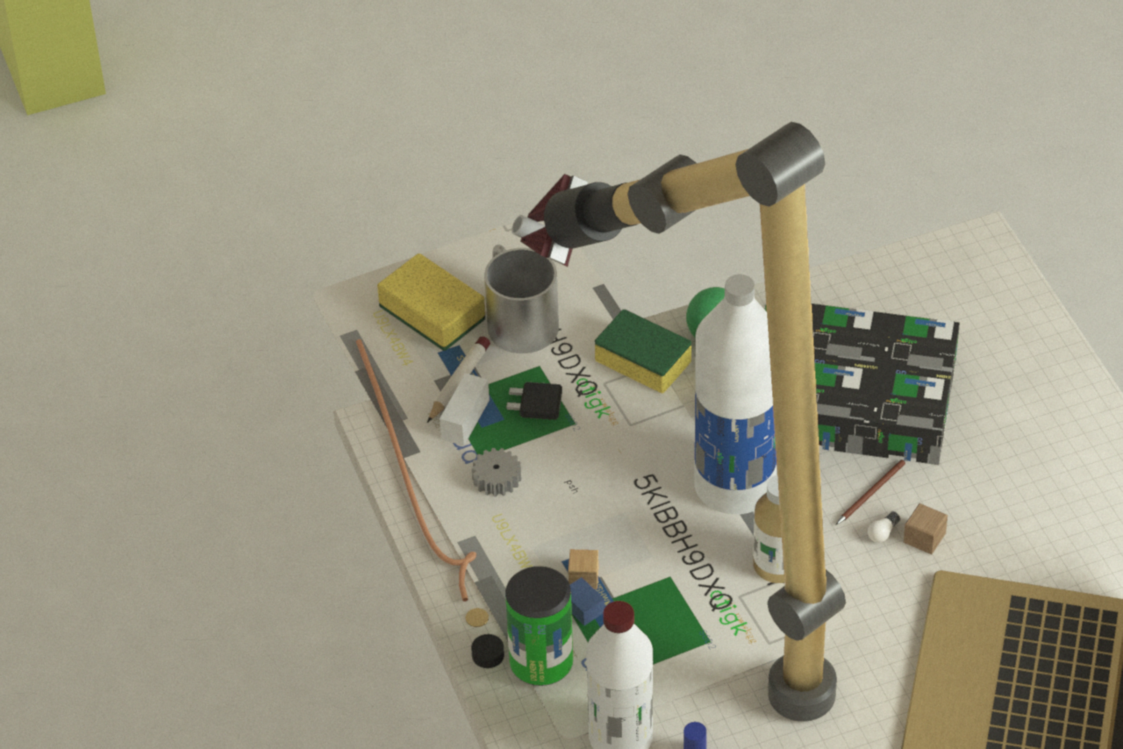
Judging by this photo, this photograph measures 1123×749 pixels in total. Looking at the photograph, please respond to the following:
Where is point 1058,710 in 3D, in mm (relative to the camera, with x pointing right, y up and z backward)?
(503, -340, -3290)

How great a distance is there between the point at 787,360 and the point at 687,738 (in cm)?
48.5

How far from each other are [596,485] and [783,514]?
44.5cm

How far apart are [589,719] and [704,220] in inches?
69.23

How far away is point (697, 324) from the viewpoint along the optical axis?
361.2cm

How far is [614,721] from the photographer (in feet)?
10.579

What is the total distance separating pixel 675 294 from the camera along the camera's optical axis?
4812mm

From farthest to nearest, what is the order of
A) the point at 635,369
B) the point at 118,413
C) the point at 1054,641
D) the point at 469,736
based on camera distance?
1. the point at 118,413
2. the point at 469,736
3. the point at 635,369
4. the point at 1054,641

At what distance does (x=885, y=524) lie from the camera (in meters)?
3.448

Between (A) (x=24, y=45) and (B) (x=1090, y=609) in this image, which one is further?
(A) (x=24, y=45)

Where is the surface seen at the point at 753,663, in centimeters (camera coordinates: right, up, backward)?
(19.8, -29.8, -335.2)

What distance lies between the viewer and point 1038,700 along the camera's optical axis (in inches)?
129.89

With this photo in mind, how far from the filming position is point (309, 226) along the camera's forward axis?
4.924 metres

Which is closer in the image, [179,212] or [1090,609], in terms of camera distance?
[1090,609]

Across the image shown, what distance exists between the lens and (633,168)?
4990mm

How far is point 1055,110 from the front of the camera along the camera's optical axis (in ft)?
16.579

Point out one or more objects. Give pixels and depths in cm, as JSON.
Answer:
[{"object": "can", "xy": [540, 625], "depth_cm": 326.0}]

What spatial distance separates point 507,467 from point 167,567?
1104 mm
